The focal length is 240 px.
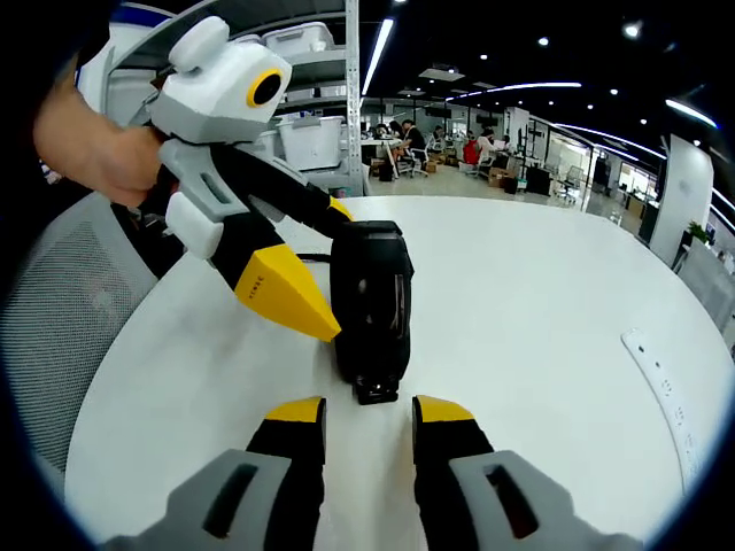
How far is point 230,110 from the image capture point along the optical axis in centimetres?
8.8

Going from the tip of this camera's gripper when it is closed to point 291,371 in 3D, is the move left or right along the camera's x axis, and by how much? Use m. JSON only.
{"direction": "left", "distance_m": 0.061}

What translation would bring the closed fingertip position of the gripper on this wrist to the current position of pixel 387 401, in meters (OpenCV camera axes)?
(0.005, 0.010, 0.010)

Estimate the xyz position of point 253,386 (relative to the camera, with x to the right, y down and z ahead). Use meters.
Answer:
(-0.083, 0.071, 0.145)

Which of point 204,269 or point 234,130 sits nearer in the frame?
point 234,130

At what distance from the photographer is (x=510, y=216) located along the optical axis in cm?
42.0

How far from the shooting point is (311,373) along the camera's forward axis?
0.513 feet

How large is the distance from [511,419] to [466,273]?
16.6 cm

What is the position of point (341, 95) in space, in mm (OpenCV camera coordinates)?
(-244, -1517, 1518)

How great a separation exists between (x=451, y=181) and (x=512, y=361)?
431.5 centimetres

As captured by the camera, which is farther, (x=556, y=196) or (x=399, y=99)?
(x=399, y=99)

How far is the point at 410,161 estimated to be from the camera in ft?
13.126

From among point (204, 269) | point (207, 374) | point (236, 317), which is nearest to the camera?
point (207, 374)

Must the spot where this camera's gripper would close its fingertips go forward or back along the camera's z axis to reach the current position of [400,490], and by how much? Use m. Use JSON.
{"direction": "back", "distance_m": 0.034}

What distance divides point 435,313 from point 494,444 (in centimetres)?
12.0

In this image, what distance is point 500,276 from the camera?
247mm

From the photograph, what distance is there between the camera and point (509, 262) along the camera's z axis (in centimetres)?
27.1

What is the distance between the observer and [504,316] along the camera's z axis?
19.6cm

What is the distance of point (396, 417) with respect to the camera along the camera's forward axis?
0.424 ft

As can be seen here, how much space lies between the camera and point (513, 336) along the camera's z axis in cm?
17.4

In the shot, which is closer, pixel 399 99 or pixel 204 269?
pixel 204 269

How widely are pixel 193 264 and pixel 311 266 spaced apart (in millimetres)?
201

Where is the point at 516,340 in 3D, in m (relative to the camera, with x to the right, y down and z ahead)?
(0.119, 0.046, 0.171)

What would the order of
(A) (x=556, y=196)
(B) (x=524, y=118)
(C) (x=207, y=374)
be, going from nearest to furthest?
1. (C) (x=207, y=374)
2. (A) (x=556, y=196)
3. (B) (x=524, y=118)

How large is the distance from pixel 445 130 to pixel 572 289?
20.269 feet

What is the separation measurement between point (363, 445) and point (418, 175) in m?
4.698

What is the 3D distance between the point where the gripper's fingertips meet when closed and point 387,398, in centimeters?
1.3
